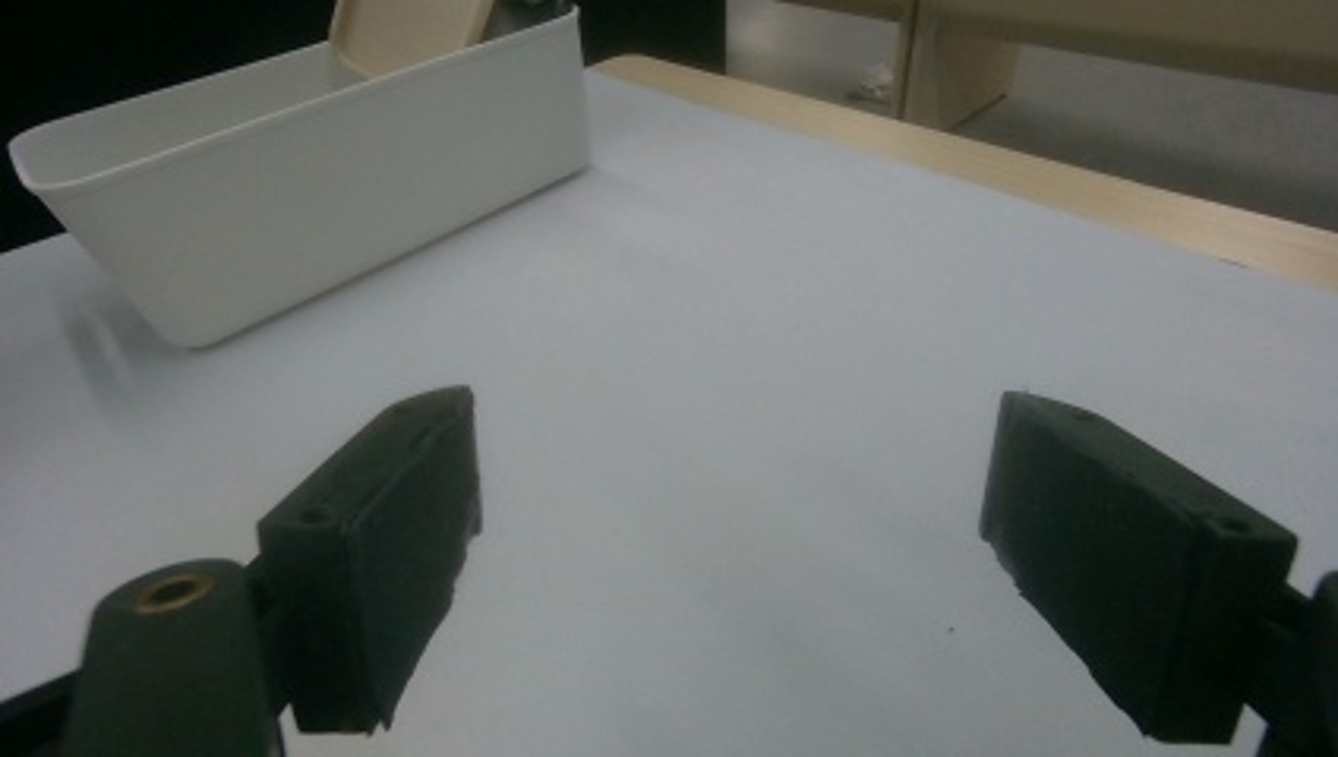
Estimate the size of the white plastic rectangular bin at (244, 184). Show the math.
Real size ≈ 25.5 cm
Opposite edges: (87, 245), (581, 101)
Size in the image = √((581 − 87)² + (245 − 101)²) = 515 px
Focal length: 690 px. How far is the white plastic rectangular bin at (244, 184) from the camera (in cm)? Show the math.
Depth = focal length × real size / size in the image = 690 × 25.5 / 515 = 34.2 cm
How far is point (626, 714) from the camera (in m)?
0.19
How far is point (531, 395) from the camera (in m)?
0.29
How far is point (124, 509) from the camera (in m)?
0.27
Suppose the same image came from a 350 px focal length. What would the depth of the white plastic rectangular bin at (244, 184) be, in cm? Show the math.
Depth = focal length × real size / size in the image = 350 × 25.5 / 515 = 17.3 cm
